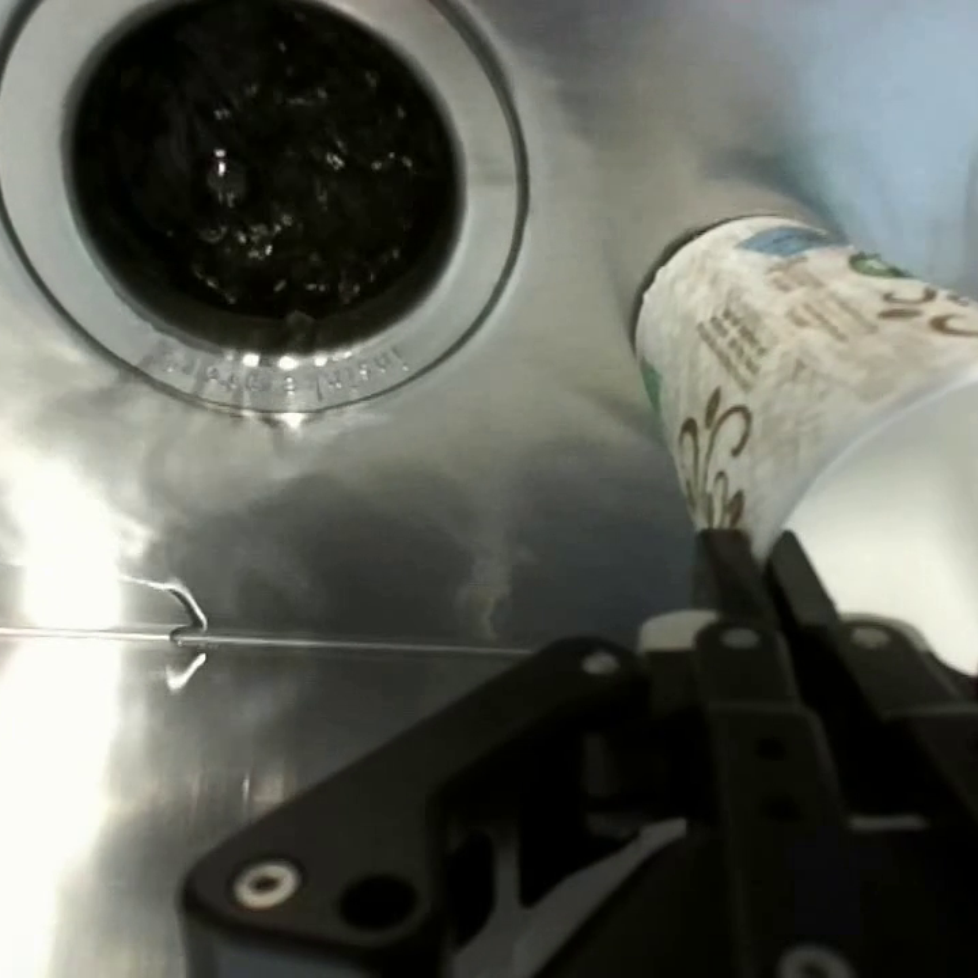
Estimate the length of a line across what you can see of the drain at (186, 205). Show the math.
Real size ~ 11.8 cm
Opposite edges: (2, 205), (522, 205)
Apparent size = 522 - 2 = 520 px
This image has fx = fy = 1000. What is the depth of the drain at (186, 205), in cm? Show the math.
Distance = focal length * real size / apparent size = 1000 * 11.8 / 520 = 22.7 cm
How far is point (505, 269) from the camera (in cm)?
25.5
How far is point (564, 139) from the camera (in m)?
0.237
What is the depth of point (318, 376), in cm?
26.2
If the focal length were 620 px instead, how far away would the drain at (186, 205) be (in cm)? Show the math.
Distance = focal length * real size / apparent size = 620 * 11.8 / 520 = 14.1 cm
